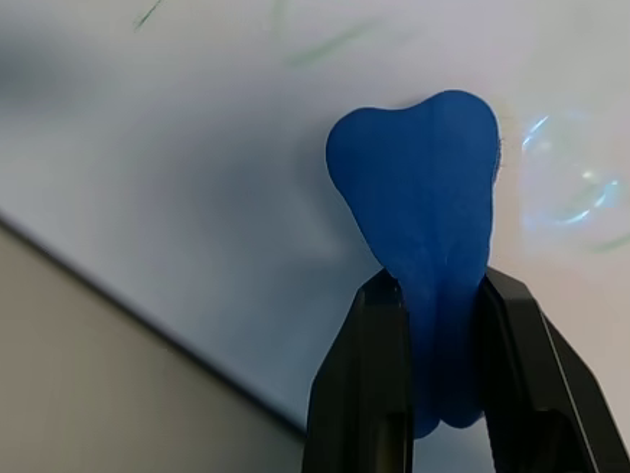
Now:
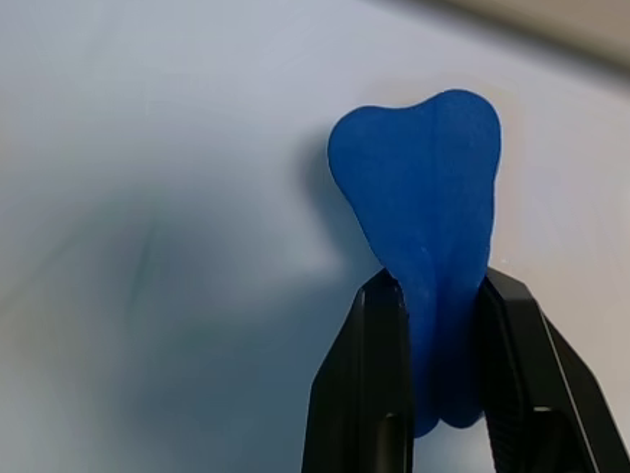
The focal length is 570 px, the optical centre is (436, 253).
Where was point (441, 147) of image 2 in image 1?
moved
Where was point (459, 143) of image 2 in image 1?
moved
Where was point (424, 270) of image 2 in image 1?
moved
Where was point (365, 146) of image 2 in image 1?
moved
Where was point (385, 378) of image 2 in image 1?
on the gripper
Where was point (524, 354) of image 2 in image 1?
on the gripper
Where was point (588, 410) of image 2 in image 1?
on the gripper
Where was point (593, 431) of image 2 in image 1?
on the gripper
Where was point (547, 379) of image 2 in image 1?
on the gripper
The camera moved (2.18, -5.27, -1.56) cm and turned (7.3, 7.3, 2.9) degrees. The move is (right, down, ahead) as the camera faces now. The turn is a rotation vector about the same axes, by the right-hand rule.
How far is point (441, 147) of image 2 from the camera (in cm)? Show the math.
Same point in image 1: it moved, so can't triangulate
Estimated depth ≈ 11.9 cm
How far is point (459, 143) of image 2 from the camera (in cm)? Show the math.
Same point in image 1: it moved, so can't triangulate
Estimated depth ≈ 11.9 cm
